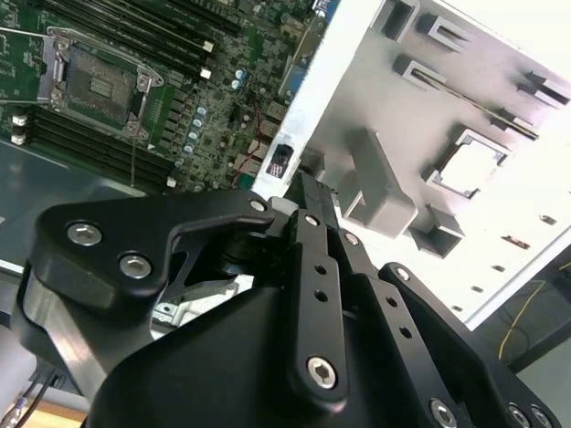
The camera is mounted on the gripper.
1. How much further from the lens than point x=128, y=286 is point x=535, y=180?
Approximately 32 cm.
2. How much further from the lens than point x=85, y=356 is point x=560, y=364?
Approximately 158 cm.
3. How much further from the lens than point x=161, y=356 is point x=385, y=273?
Approximately 6 cm.
